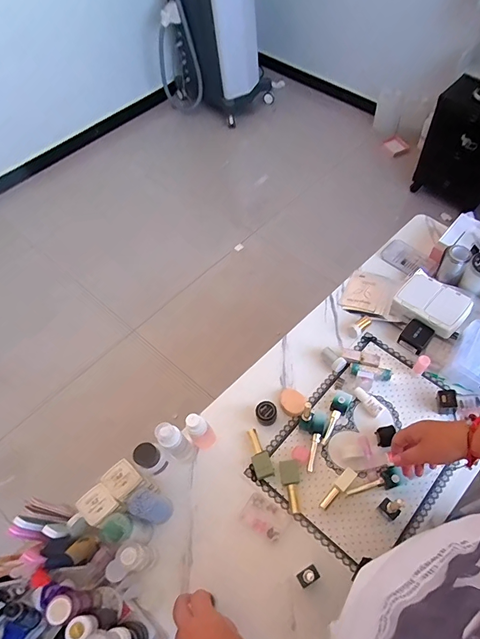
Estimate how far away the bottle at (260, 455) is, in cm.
68.6
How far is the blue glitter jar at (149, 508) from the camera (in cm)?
61.8
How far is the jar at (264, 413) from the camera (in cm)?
72.3
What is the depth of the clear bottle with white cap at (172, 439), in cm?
64.0
